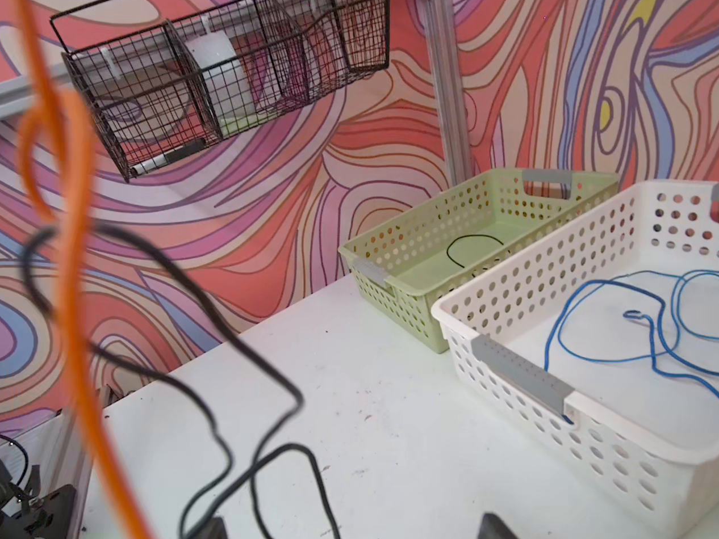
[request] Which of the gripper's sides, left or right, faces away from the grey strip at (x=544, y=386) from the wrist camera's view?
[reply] left
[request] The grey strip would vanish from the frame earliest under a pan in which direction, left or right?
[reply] left
